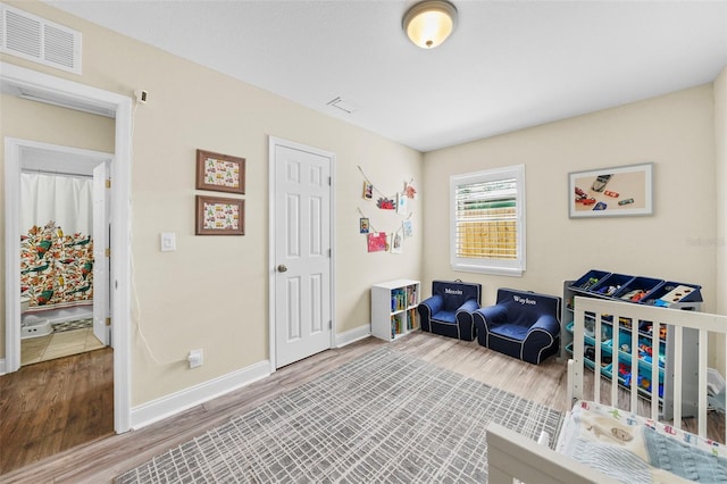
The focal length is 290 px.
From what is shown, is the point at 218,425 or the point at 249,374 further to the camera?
the point at 249,374

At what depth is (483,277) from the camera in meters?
3.79

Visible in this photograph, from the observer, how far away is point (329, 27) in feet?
5.90

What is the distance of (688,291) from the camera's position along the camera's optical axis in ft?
7.13

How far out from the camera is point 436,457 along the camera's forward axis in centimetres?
164

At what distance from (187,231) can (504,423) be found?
8.53 feet

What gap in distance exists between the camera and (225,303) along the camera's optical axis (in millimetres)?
2340

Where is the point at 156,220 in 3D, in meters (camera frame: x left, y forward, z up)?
(1.44, 2.00, 0.15)

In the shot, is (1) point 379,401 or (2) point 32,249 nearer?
(1) point 379,401

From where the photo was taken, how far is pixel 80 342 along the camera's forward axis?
10.9 feet

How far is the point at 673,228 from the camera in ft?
8.42

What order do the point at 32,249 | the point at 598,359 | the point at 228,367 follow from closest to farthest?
the point at 598,359, the point at 228,367, the point at 32,249

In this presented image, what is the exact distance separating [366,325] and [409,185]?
2044mm

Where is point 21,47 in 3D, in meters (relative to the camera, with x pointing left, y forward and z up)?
(1.86, 1.56, 1.06)

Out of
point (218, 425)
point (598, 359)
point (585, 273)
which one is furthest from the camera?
point (585, 273)

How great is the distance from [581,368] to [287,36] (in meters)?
2.59

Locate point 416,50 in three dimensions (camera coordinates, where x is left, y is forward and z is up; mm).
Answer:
(-368, 2008, 1332)

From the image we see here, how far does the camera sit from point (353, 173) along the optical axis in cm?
339

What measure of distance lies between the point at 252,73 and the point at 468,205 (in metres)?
2.97

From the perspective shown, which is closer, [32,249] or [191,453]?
[191,453]

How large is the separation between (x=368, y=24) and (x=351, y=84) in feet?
2.32

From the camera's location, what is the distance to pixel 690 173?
2484 millimetres

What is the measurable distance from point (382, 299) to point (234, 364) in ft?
5.66
